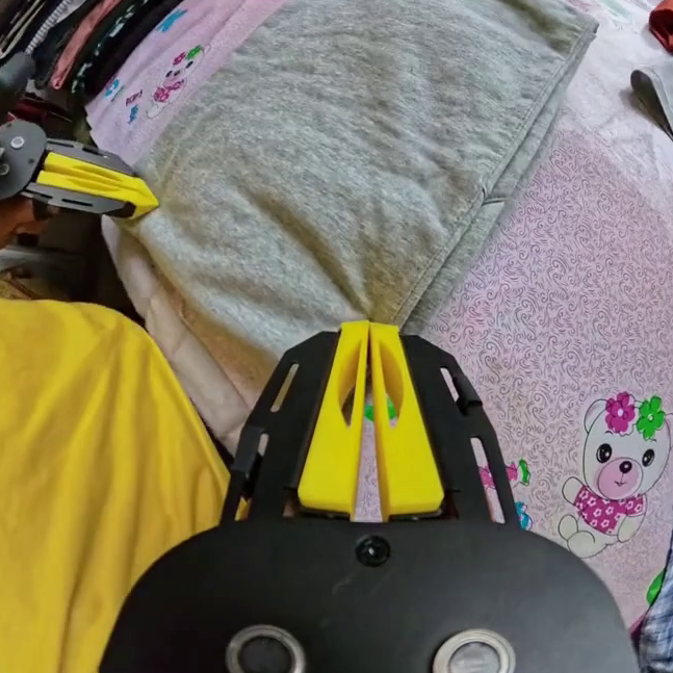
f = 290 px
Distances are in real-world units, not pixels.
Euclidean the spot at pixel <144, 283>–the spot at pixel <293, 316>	8.5 inches
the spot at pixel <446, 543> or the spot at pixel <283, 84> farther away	the spot at pixel <283, 84>
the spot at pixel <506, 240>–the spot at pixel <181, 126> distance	12.9 inches
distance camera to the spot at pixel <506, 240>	6.9 inches
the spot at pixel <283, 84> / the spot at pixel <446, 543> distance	11.9 inches
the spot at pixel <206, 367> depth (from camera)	10.2 inches
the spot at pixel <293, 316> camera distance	7.8 inches
